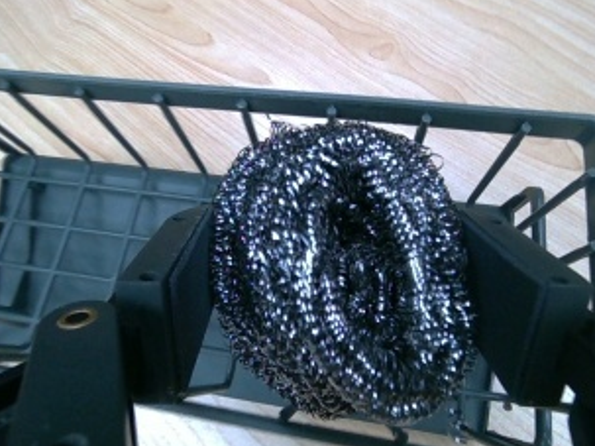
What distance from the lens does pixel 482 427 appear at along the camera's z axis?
0.545 feet

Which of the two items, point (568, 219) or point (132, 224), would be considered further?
point (568, 219)

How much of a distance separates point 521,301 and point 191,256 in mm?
58

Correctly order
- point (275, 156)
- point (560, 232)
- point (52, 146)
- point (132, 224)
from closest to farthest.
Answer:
point (275, 156) < point (132, 224) < point (560, 232) < point (52, 146)

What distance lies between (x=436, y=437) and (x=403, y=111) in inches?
5.47

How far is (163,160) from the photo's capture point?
9.46 inches

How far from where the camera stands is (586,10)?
24.9 centimetres

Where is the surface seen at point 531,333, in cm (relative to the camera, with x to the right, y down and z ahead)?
(3.9, 1.8, 7.0)

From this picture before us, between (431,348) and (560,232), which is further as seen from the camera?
(560,232)

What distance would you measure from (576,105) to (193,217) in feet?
0.752

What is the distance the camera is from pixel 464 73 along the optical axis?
0.792 ft

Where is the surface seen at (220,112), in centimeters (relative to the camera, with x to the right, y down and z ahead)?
(-4.4, -6.4, 24.7)

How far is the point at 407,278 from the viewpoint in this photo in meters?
0.081

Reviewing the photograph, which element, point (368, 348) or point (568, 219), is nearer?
point (368, 348)

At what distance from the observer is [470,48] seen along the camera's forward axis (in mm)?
247

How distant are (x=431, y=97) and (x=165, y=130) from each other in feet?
0.498

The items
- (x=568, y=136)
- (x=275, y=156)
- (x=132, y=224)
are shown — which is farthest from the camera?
(x=132, y=224)

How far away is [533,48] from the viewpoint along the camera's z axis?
9.58 inches

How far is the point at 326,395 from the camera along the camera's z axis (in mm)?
82

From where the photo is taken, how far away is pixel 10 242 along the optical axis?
0.620 feet

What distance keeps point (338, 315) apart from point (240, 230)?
0.026 m

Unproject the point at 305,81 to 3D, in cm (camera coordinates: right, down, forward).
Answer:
(0.5, -8.3, 24.9)
